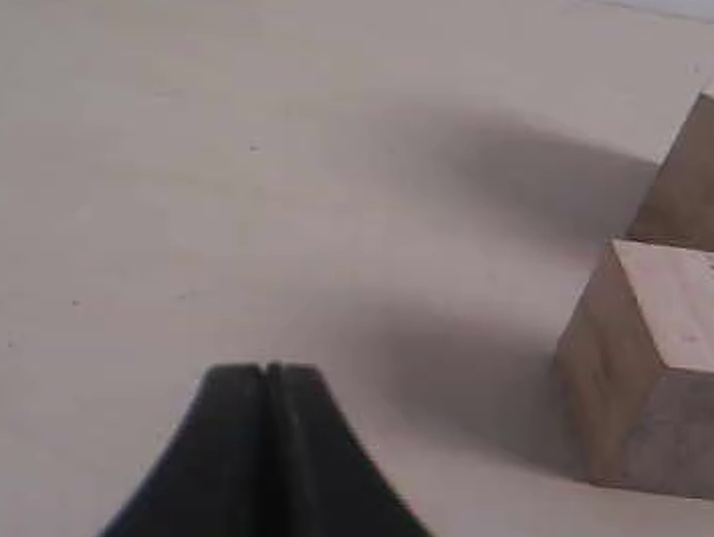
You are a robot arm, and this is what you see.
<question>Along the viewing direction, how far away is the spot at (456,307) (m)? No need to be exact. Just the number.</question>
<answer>0.40</answer>
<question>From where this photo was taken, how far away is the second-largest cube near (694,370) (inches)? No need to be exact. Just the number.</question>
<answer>12</answer>
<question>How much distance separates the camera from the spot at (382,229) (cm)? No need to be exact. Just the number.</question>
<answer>43</answer>
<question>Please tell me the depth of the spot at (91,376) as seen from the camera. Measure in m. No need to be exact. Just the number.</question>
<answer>0.34</answer>
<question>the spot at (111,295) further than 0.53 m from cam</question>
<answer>no</answer>
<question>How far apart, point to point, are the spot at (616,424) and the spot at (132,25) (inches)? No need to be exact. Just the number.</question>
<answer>13</answer>
